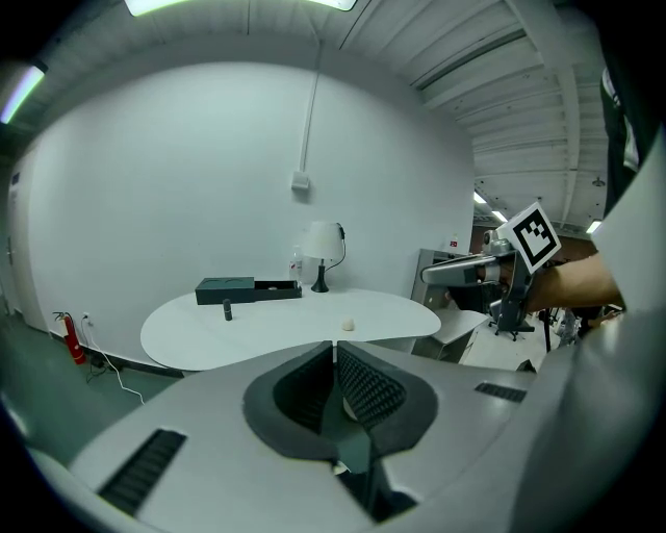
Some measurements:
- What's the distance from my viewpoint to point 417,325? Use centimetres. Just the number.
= 56.1
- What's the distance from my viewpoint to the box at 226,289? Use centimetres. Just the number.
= 56.0
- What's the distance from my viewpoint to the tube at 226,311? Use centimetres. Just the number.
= 46.1
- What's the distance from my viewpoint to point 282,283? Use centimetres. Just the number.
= 79.9
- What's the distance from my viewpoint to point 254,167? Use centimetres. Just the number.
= 69.0
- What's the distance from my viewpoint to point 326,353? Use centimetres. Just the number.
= 9.6
